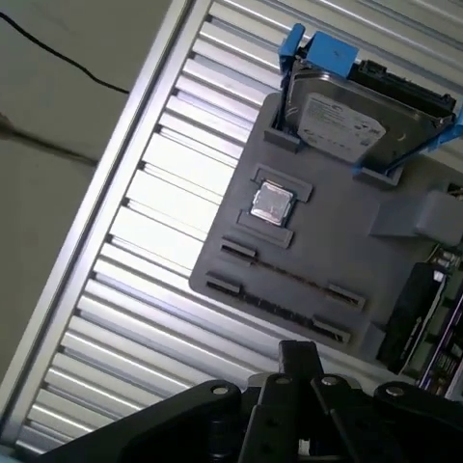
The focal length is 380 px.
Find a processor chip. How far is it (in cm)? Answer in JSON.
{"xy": [273, 202], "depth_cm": 35.6}
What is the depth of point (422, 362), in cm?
37.9
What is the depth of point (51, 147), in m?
1.150
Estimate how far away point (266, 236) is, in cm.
35.8
